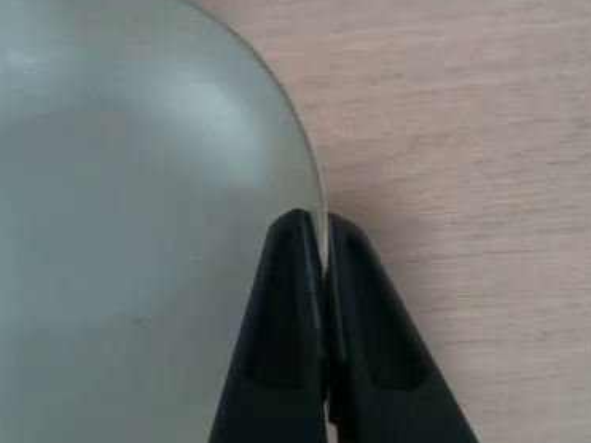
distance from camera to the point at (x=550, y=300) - 14 centimetres
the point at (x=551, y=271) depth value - 14 centimetres
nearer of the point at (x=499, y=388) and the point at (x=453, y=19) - the point at (x=499, y=388)
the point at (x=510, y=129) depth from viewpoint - 15 centimetres
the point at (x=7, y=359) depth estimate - 15 centimetres
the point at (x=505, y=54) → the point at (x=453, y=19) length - 2 centimetres
